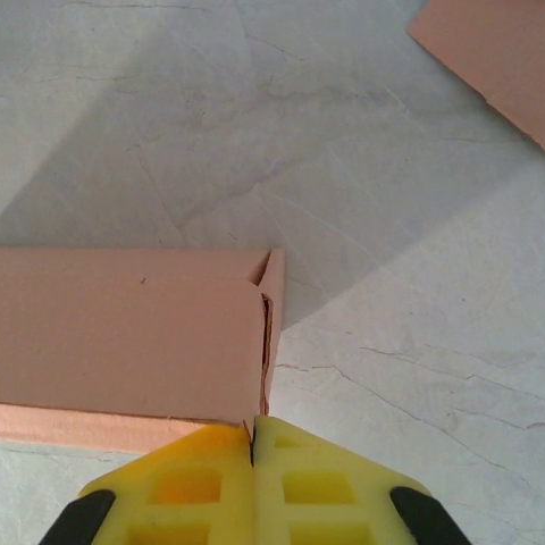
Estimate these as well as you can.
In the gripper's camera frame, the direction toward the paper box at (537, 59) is up.
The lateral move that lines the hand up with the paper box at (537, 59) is 10.8 cm right.
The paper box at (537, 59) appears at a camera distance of 16.6 cm.
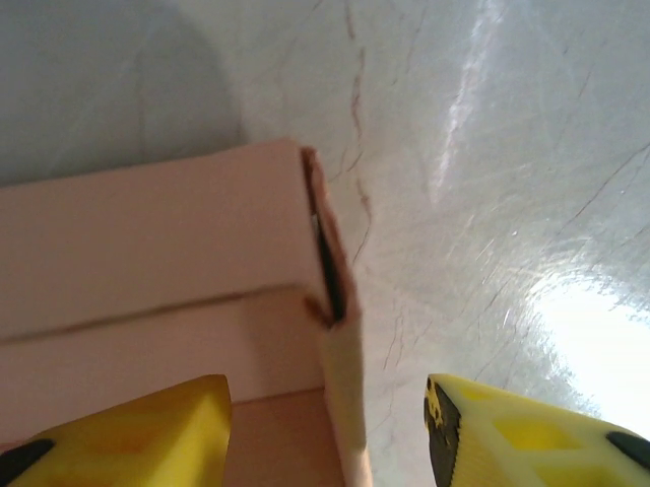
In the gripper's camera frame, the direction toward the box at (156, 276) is up.
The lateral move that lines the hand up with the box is 3.7 cm left.
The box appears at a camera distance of 8.6 cm.
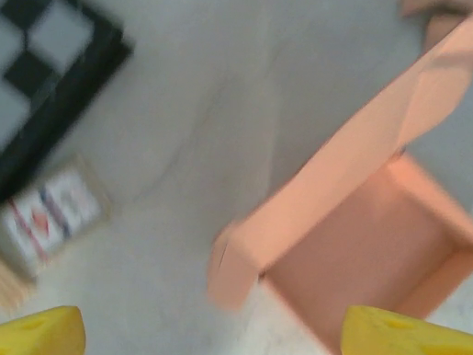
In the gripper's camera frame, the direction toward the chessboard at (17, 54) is up.
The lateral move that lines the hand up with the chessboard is 15.9 cm left.
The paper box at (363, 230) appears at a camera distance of 31.8 cm.
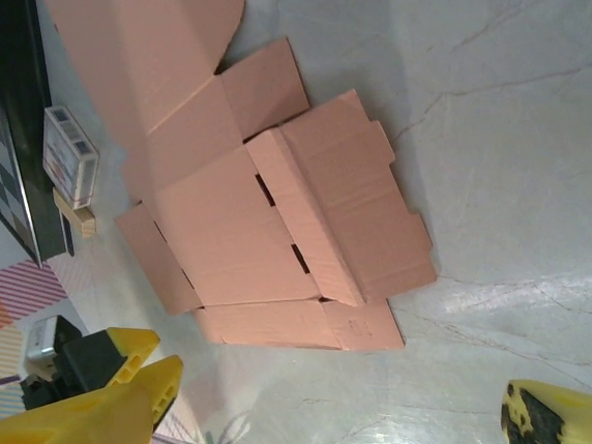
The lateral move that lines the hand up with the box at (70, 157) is 23.2 cm left.
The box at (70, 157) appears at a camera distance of 37.3 cm.
